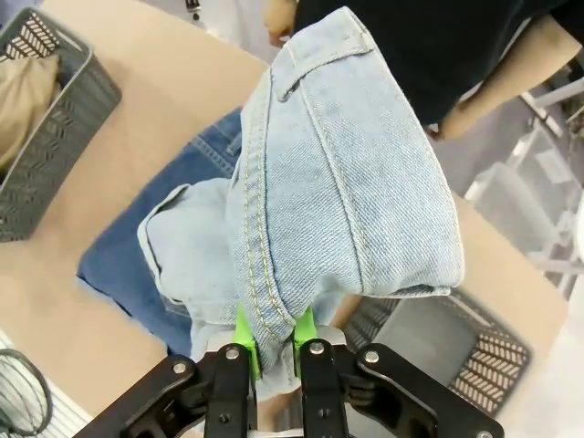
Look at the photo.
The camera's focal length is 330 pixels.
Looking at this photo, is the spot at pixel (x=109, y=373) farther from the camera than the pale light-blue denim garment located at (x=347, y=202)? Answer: yes
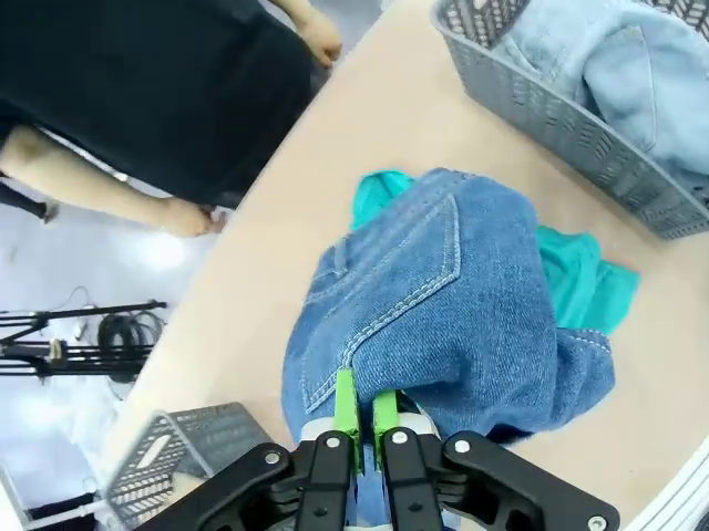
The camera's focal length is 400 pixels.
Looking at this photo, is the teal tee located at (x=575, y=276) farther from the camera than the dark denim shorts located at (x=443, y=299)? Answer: yes
